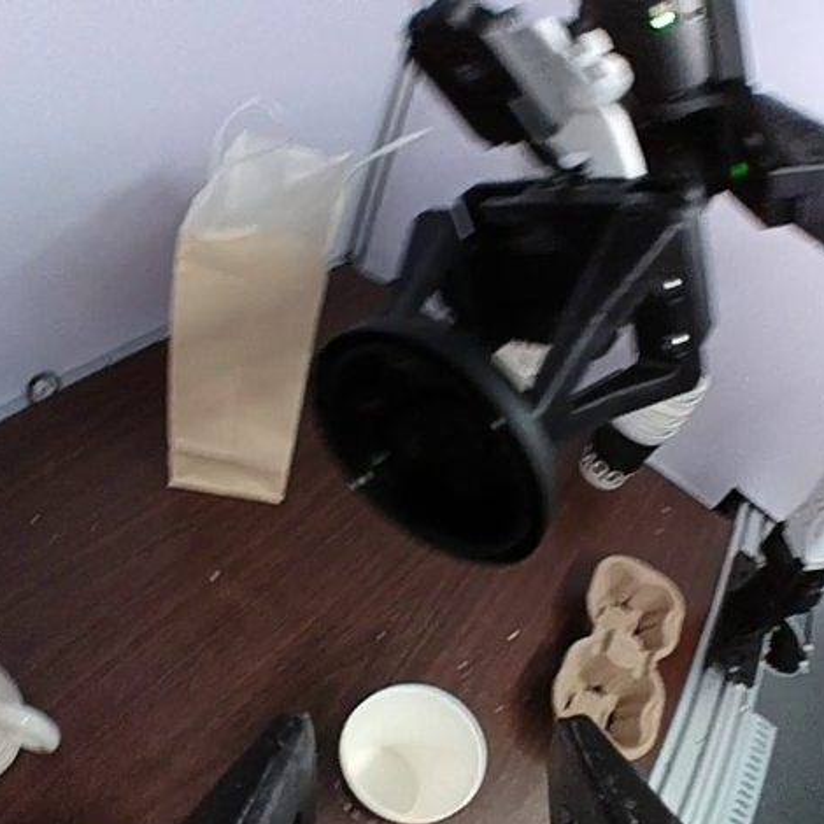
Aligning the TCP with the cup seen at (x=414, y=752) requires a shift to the left.
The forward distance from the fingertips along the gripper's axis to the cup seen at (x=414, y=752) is 14.8 cm.
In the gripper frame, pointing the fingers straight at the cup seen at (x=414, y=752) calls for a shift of 1.0 cm left and 21.3 cm down.
